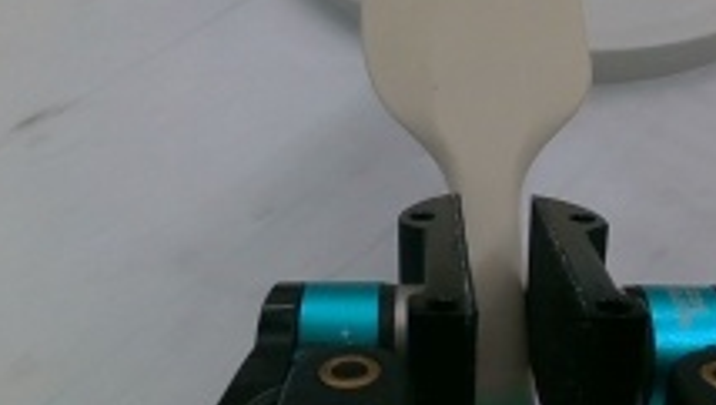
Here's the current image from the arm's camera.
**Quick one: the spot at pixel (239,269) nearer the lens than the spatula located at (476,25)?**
No.

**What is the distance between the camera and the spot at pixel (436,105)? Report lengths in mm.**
Around 112 millimeters.

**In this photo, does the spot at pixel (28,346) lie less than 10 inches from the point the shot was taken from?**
Yes.

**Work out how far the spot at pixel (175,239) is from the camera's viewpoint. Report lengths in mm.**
Around 193 millimeters.

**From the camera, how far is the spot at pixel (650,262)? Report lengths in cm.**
Around 18.2 centimeters.

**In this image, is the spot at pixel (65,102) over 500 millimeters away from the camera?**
No.

